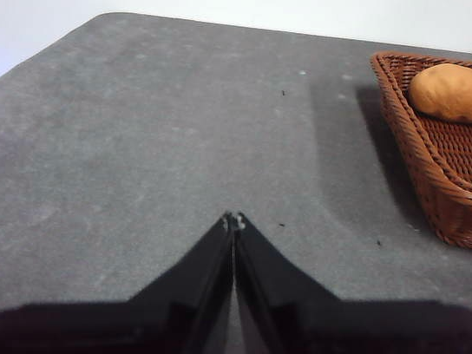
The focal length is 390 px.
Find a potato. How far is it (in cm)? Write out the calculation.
Position in the image: (451, 93)
Opposite edges: (449, 120), (462, 67)
Span in the image = sqrt((462 - 449)^2 + (120 - 67)^2) = 55 px
Real span ≈ 5.8 cm
Depth = focal length * real span / span in the image = 390 * 5.8 / 55 = 41.1 cm
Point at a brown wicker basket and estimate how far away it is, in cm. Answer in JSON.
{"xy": [457, 198], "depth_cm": 25.7}
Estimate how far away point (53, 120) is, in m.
0.395
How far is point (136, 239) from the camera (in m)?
0.276
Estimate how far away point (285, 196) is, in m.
0.332
